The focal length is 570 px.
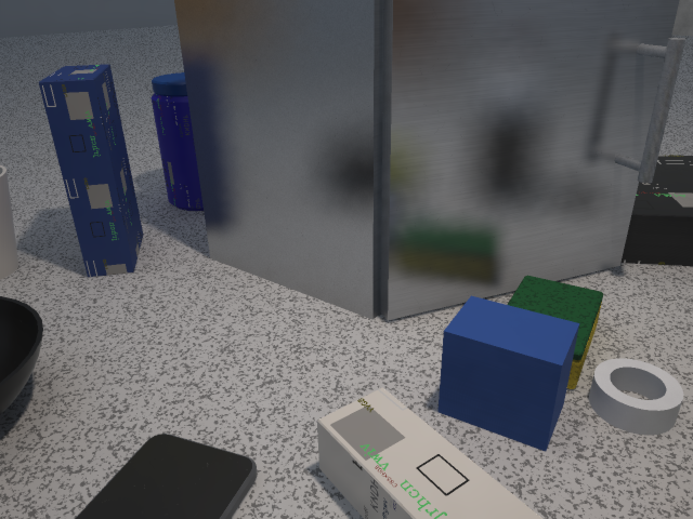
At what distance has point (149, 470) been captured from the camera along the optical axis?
313mm

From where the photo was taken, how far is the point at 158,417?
36.2 cm

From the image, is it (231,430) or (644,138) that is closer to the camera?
(231,430)

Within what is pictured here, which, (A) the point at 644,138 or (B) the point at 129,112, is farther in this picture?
(B) the point at 129,112

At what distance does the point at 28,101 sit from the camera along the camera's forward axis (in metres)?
1.32

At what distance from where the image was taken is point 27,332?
0.39 metres

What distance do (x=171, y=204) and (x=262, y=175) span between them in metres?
0.27

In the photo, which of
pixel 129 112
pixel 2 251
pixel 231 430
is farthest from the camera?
pixel 129 112

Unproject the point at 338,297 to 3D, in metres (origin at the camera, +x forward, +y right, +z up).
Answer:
(0.475, -0.007, -0.032)

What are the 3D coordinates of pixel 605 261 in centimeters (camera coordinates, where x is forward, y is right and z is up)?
(51.9, 23.7, -0.1)

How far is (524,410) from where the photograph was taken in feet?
1.07

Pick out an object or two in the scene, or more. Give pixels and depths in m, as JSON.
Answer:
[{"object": "box", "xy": [94, 165], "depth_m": 0.491}, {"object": "block", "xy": [507, 370], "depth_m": 0.322}]

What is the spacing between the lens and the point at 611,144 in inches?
18.23

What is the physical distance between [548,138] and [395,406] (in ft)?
0.81

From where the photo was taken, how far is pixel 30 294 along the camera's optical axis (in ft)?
1.66

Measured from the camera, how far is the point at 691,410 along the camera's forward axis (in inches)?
14.16

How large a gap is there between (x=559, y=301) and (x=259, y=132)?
0.27 metres

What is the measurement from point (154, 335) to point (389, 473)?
0.25 m
